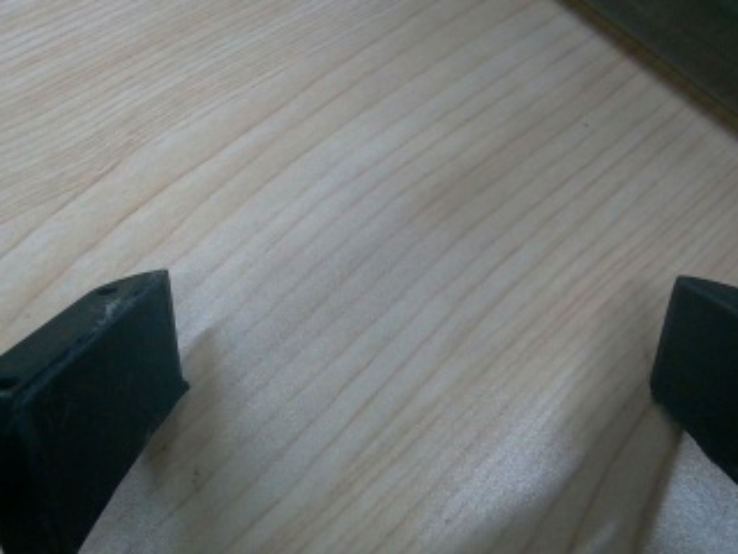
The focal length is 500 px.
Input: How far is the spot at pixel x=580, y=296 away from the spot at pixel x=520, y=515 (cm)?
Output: 4.5 cm
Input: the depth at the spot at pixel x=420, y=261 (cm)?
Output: 10.7 cm
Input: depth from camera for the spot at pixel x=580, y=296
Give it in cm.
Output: 10.4 cm
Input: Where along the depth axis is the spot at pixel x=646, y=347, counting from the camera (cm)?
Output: 10.0 cm
